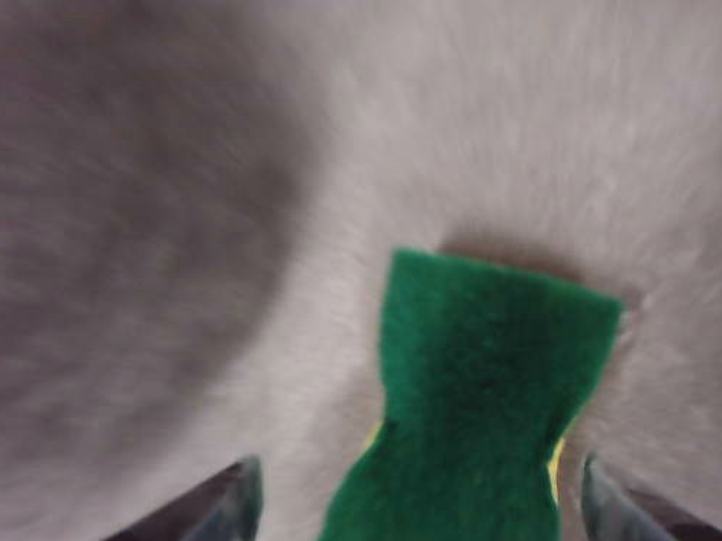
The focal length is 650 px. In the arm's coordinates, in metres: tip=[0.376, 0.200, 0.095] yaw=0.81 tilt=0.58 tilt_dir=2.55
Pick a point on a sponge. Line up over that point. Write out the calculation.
Sponge: at (442, 530)
Going straight down, the gripper lands at: (440, 473)
Gap right in the picture ≈ 0.000 m
Gap up in the picture ≈ -0.015 m
Picture right, in the arm's axes = (cos(yaw), sin(yaw)) = (cos(0.81), sin(0.81)) = (0.689, 0.724)
Picture up, in the arm's axes = (-sin(yaw), cos(yaw)) = (-0.724, 0.689)
Move = gap right * picture right + gap up * picture up = 0.000 * (0.689, 0.724) + (-0.015) * (-0.724, 0.689) = (0.011, -0.010) m
Target = tip + move = (0.376, 0.200) + (0.011, -0.010) = (0.387, 0.190) m
Distance to move = sqrt(0.011^2 + (-0.010)^2) = 0.015 m
Lined up already (within 0.02 m)? 0.015 < 0.02, so yes
